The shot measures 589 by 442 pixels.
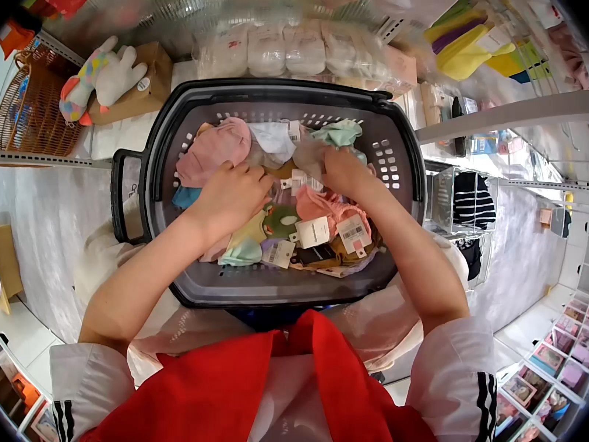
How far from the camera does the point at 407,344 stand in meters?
0.305

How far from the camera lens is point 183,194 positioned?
37.5cm

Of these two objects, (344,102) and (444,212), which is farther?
(444,212)

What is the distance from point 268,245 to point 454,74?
1.679 ft

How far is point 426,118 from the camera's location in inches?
24.53

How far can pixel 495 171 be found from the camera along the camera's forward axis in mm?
657

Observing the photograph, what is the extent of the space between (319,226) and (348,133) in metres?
0.193

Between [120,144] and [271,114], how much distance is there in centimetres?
47.0

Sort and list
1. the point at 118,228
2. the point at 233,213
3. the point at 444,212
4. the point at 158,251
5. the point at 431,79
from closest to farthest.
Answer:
the point at 158,251, the point at 233,213, the point at 118,228, the point at 431,79, the point at 444,212

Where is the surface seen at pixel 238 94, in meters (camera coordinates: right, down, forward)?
(-0.087, -0.198, 0.308)

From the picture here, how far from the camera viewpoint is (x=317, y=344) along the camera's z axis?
21.0cm

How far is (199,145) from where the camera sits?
14.98 inches

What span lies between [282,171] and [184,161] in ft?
0.626

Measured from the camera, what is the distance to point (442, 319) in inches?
8.63

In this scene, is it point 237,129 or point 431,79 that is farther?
point 431,79

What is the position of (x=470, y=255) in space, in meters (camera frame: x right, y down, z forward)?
(0.694, 0.134, 0.685)

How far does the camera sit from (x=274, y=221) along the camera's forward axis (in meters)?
0.454

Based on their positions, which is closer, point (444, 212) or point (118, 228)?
point (118, 228)

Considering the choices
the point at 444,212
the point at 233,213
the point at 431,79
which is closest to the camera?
the point at 233,213

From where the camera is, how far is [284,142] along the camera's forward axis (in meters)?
0.408

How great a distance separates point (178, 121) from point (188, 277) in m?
0.264

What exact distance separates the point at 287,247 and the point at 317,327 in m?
0.231

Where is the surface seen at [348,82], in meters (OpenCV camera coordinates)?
(0.118, -0.298, 0.412)
